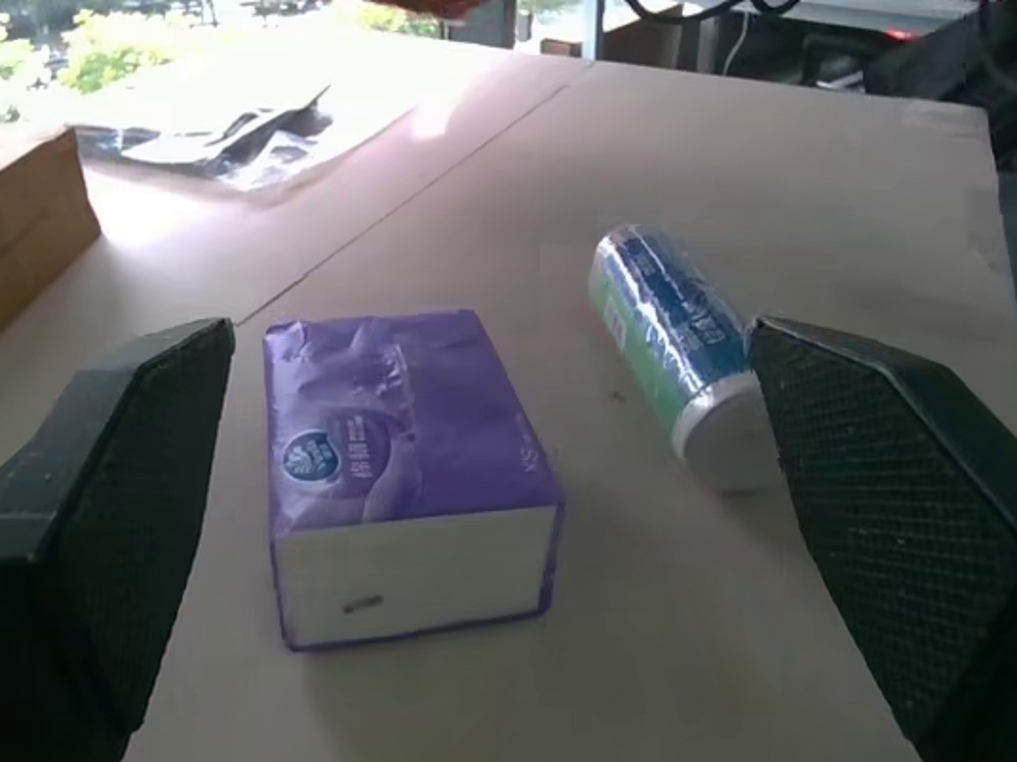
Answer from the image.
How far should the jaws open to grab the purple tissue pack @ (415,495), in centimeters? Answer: Roughly 8.1 centimetres
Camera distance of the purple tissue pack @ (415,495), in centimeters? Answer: Roughly 21.1 centimetres
